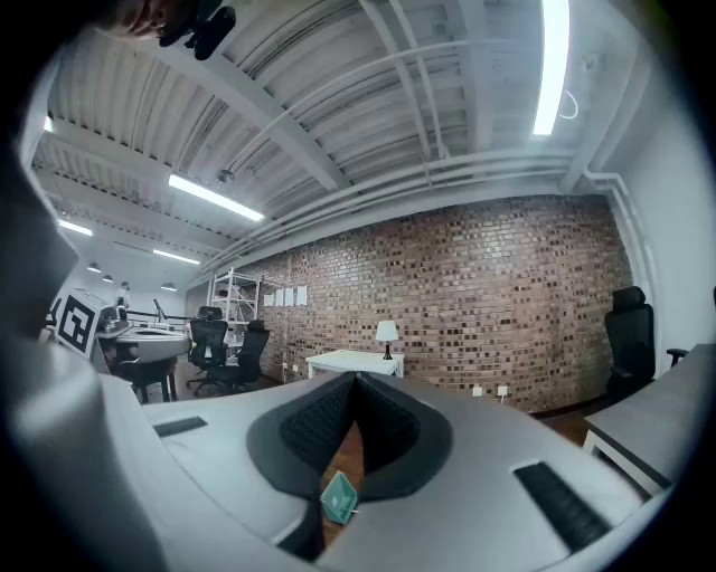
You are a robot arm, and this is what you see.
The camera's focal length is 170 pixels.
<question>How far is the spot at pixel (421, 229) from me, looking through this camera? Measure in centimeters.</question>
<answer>Estimated at 174.1 cm.</answer>
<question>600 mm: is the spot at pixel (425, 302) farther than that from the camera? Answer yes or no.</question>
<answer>yes</answer>
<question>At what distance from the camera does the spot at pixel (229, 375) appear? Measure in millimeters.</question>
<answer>1410 mm, roughly.</answer>
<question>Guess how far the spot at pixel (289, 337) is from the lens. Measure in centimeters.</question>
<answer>The spot at pixel (289, 337) sits about 238.0 cm away.</answer>
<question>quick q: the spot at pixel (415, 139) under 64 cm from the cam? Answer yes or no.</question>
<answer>no</answer>
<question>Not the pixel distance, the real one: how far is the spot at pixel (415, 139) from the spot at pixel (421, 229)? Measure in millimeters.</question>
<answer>roughly 964 mm</answer>
